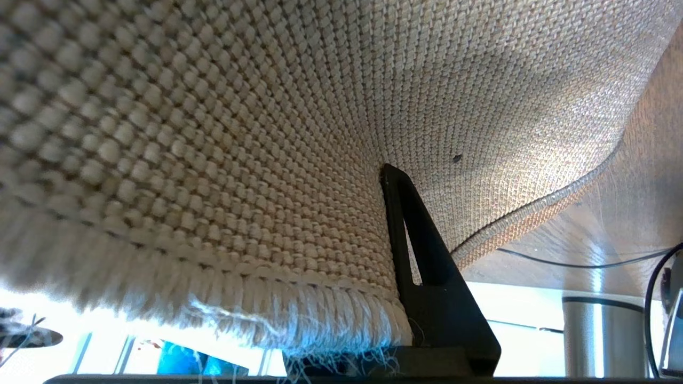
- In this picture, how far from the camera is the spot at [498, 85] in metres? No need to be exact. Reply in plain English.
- 0.10 meters, roughly.
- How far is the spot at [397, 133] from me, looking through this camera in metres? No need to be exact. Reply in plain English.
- It's about 0.10 meters away.
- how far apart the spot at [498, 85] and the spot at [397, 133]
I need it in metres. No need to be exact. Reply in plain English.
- Estimated: 0.03 meters.
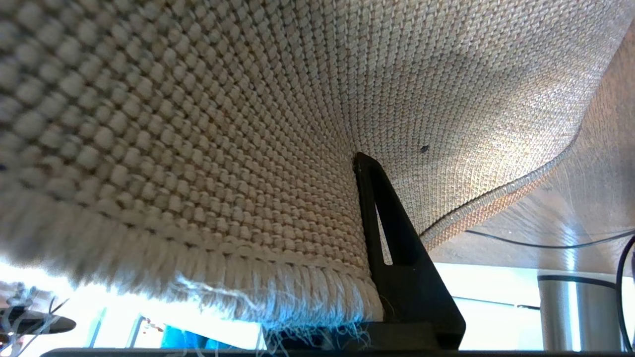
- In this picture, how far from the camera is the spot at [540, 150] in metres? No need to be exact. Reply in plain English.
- 0.13 meters, roughly.
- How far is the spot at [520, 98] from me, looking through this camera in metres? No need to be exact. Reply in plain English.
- It's about 0.11 meters away.
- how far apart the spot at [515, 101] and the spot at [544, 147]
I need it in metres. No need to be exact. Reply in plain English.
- Estimated: 0.04 meters.
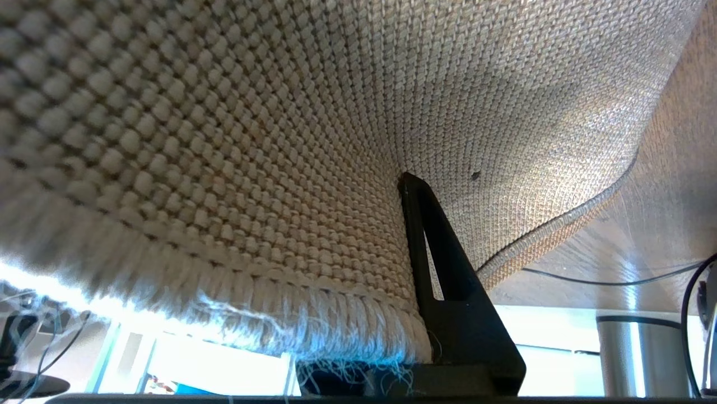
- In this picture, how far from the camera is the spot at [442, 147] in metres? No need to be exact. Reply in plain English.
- 0.11 meters, roughly.
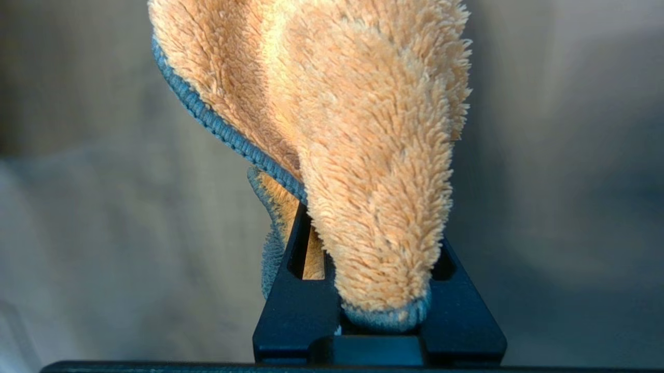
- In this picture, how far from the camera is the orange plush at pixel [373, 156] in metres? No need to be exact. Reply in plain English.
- 0.06 meters, roughly.
